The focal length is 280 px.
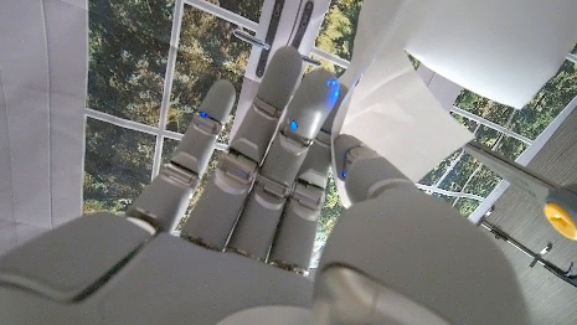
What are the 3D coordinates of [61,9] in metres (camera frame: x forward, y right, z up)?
(0.388, -0.311, 0.192)

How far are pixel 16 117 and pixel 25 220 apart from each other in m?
0.184

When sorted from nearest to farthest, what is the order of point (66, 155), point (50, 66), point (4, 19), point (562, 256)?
point (4, 19), point (50, 66), point (66, 155), point (562, 256)

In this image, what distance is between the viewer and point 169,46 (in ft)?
1.448

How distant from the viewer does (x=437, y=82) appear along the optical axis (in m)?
0.613

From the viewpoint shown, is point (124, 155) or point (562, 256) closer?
point (124, 155)

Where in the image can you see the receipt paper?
(473, 29)

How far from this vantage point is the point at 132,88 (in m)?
0.451

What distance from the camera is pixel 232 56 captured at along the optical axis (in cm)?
46.7

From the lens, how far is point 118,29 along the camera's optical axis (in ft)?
1.369

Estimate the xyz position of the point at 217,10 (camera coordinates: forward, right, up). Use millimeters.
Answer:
(436, -108, 211)

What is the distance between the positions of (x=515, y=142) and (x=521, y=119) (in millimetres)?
66

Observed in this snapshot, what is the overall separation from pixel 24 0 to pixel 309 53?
403 millimetres

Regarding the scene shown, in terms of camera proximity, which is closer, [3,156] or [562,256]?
[3,156]

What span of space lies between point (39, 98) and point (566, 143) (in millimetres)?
1908

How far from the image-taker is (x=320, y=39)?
0.492 meters

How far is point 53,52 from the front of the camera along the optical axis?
1.343 feet

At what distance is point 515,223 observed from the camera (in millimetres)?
1471
